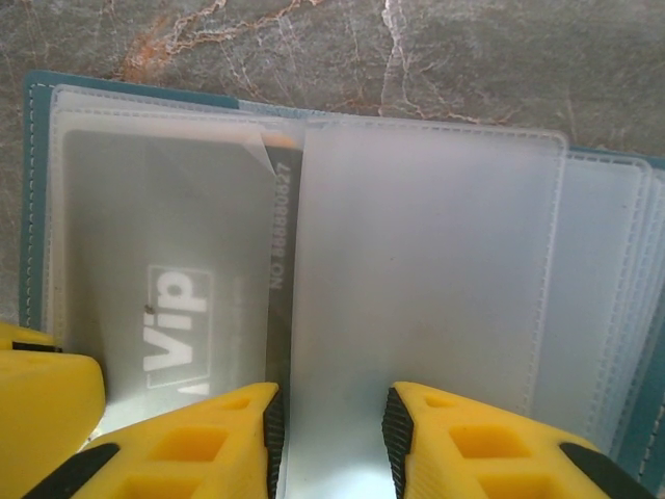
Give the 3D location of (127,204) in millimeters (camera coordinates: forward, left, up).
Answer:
(93, 48, 10)

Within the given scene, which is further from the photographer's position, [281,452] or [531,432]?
[281,452]

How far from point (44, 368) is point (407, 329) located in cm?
7.1

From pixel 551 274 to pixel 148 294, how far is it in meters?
0.087

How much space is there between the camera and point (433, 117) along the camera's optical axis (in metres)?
0.087

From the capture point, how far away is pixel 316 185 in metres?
0.084

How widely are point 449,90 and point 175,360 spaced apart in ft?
0.285

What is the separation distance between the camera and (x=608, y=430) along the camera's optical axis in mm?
78

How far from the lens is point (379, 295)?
0.084 metres

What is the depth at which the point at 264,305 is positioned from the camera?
0.090 meters

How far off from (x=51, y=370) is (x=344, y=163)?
0.231ft

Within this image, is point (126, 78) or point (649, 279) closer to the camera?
point (649, 279)

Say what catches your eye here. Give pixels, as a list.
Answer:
- flat clear sleeve [426, 292]

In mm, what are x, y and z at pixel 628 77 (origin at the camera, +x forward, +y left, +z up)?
(78, -56, 33)

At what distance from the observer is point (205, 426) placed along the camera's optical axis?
6.9 cm

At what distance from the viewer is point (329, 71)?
9.1 centimetres

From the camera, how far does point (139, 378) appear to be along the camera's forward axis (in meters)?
0.099

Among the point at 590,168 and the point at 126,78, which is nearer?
the point at 590,168
